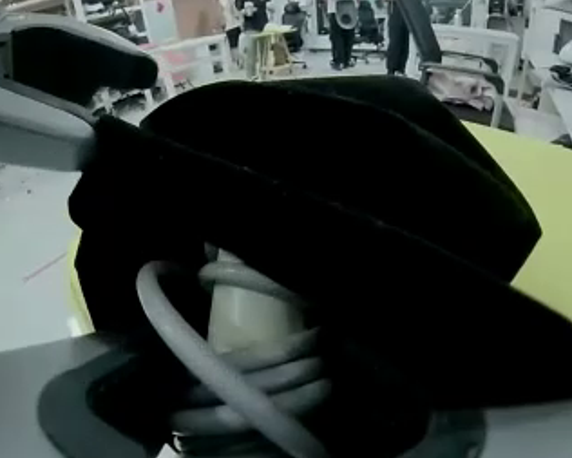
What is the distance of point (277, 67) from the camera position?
3.320 metres

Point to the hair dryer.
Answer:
(241, 333)

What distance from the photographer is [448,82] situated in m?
1.083

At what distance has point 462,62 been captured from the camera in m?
1.204

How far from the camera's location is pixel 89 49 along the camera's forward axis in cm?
11.6

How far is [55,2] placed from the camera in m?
2.134

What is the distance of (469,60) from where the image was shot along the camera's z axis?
3.872 ft

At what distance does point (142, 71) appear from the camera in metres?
0.136

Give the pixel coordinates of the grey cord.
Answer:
(228, 393)
